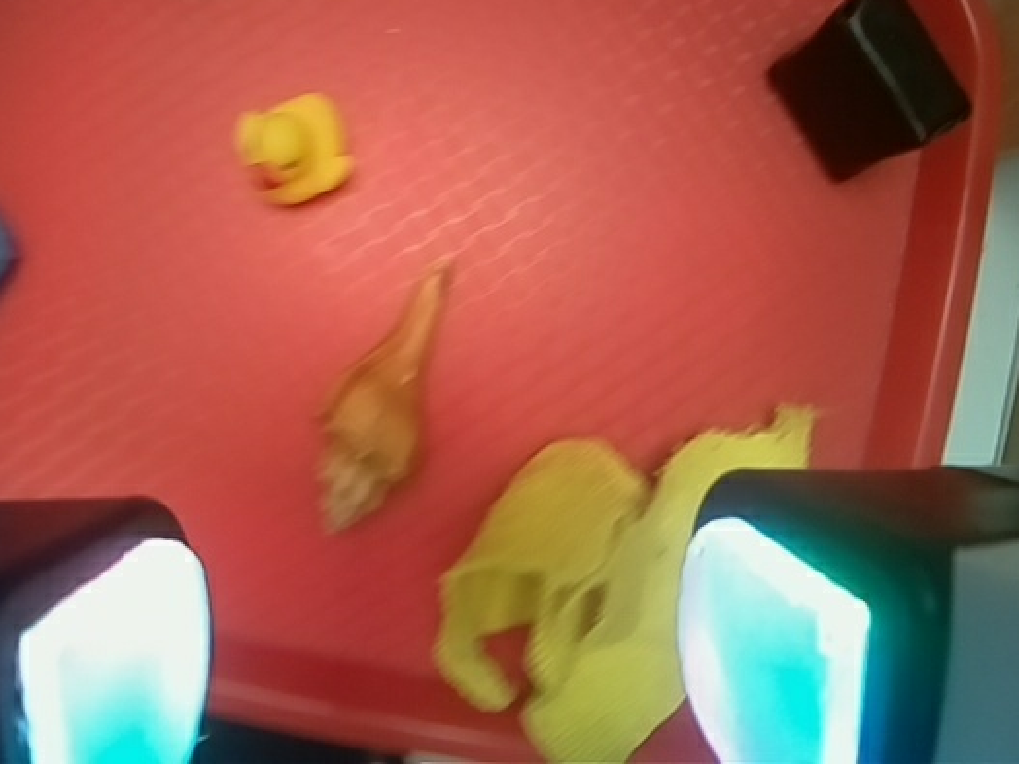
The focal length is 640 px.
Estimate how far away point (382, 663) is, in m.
0.210
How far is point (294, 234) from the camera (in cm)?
21.1
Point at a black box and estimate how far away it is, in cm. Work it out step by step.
Pixel: (868, 82)
Edge pixels: (799, 127), (932, 43)
Size in pixels = sqrt((932 - 799)^2 + (127 - 43)^2) = 157 px
Actual size ≈ 4.7 cm
Depth = focal length * actual size / size in pixels = 640 * 4.7 / 157 = 19.2 cm
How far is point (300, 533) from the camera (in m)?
0.210
